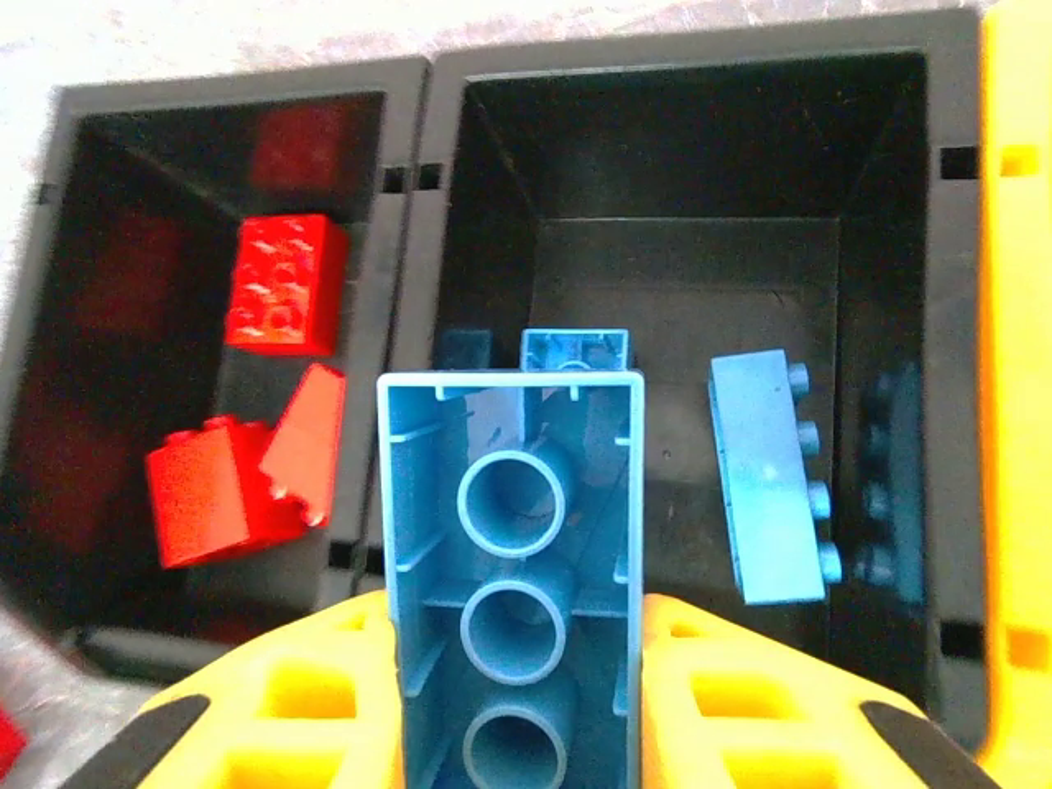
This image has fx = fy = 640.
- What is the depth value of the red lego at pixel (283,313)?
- Close to 22.3 cm.
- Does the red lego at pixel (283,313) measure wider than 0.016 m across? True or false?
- true
